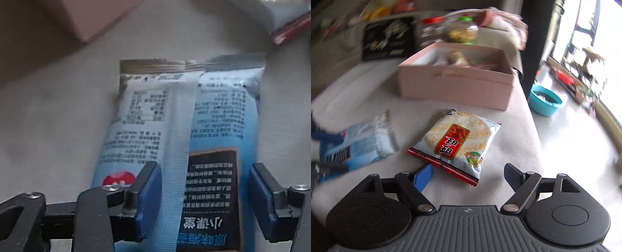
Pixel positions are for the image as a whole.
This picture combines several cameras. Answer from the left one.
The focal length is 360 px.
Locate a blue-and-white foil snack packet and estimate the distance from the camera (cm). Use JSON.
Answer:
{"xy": [185, 133], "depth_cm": 15.4}

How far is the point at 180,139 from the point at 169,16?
0.144 m

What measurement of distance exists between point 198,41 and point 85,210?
6.98 inches

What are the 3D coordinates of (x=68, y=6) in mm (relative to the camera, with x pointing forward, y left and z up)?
(248, 65, 84)

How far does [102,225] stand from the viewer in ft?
0.275

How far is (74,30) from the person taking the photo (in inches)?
10.46

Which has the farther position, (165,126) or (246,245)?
(165,126)

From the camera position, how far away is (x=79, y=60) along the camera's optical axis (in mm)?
267

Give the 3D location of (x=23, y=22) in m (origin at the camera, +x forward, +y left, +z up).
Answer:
(0.329, 0.131, 0.097)

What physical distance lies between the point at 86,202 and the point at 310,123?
132mm

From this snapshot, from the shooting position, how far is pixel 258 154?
0.178 metres

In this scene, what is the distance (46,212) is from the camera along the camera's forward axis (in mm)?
95

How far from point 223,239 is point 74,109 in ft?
0.476

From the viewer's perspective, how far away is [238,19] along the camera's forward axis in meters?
0.243

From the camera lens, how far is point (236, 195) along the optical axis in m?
0.134

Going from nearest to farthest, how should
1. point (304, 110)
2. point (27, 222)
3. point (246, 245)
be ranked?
point (27, 222) → point (246, 245) → point (304, 110)

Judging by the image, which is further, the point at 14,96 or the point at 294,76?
the point at 14,96

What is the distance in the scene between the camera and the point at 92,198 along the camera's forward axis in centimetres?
9.7
